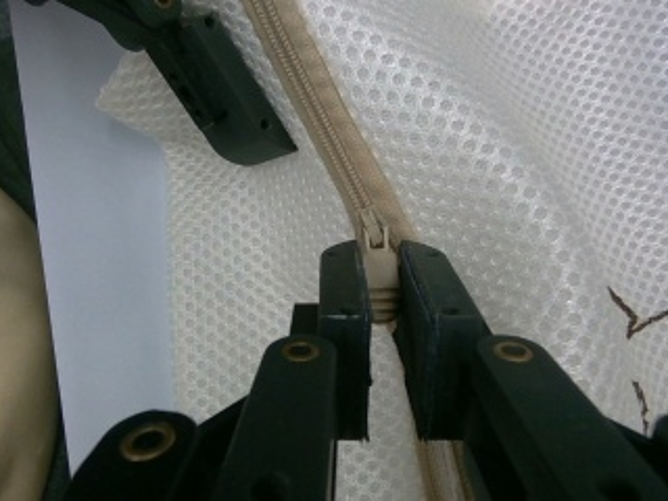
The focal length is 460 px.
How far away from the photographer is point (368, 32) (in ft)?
0.390

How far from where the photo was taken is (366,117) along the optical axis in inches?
4.73

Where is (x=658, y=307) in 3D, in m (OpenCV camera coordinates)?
(0.103, 0.018, 0.142)

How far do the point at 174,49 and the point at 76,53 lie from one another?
0.216 feet

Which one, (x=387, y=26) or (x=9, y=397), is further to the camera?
(x=9, y=397)

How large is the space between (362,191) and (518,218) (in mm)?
34

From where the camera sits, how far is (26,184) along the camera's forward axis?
239mm

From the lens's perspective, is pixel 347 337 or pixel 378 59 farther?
pixel 378 59

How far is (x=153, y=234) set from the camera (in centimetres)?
15.3

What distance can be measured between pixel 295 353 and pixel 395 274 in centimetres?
3.4

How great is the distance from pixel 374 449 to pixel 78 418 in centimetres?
10.4

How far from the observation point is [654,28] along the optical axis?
15.1 centimetres

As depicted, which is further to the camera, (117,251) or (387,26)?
(117,251)

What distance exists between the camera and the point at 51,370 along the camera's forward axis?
20.2 cm

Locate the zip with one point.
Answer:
(316,115)

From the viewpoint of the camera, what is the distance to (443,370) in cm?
7.3

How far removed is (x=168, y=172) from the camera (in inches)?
6.18

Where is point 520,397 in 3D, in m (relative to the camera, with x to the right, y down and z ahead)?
(0.024, 0.019, 0.057)
